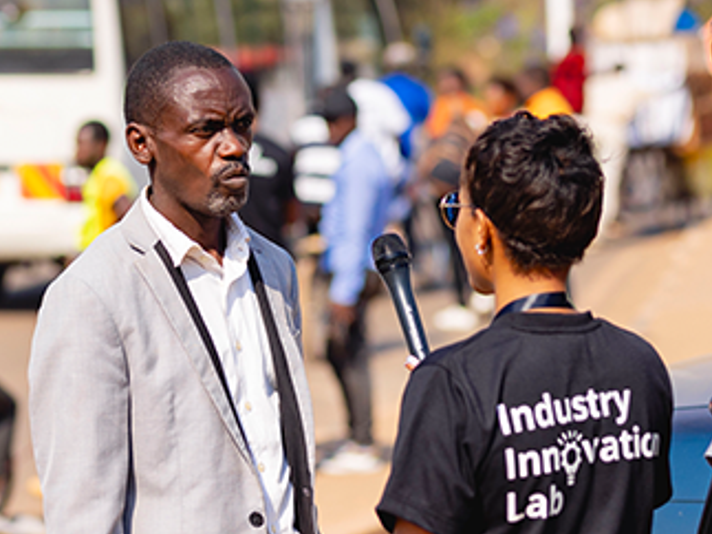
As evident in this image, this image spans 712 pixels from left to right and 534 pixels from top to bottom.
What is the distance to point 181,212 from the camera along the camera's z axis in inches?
118

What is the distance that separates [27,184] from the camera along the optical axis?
1501 cm

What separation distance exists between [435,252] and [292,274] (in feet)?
44.4

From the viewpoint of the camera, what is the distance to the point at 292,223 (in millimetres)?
10367

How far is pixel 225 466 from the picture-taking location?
2.89 m

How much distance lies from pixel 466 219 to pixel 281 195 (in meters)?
7.08

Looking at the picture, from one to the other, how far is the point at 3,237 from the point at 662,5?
1263 cm

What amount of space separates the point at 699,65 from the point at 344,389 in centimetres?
1713

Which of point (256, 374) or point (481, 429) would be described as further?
point (256, 374)

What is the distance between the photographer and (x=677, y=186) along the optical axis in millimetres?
20213

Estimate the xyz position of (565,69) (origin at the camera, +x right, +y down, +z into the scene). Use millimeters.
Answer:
(1487, -1402, 13191)

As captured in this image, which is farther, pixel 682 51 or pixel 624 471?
pixel 682 51

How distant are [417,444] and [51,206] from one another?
12.7m

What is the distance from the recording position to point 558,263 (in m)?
2.65

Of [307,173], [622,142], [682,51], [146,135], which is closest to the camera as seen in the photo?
[146,135]

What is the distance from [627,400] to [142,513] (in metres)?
0.77

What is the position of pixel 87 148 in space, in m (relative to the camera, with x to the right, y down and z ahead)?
(-1.35, -0.59, 9.51)

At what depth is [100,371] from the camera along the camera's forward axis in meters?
2.80

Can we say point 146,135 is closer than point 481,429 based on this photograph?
No

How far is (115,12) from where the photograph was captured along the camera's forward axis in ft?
50.8

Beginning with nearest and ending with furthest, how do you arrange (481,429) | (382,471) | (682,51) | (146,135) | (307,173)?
1. (481,429)
2. (146,135)
3. (382,471)
4. (307,173)
5. (682,51)

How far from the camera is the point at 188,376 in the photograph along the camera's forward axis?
113 inches

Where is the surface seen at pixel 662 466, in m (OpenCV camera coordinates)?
(0.44, 0.29, 2.68)
